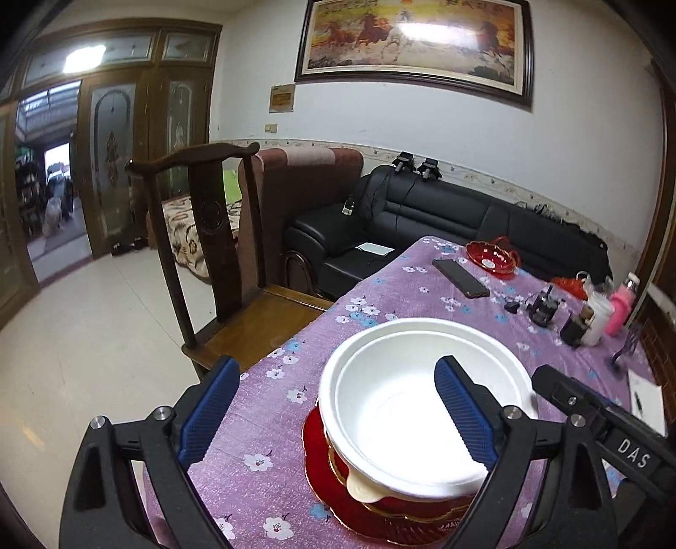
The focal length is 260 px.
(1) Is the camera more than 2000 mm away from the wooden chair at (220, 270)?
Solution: No
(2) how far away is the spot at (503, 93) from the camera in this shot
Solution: 1077 mm
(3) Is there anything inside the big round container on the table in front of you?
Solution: No, it looks empty.
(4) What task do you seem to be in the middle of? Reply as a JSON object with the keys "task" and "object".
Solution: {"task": "picking up or putting down a bowl on a table", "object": "white bowl"}
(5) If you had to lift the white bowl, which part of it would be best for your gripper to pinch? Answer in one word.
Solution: Rim
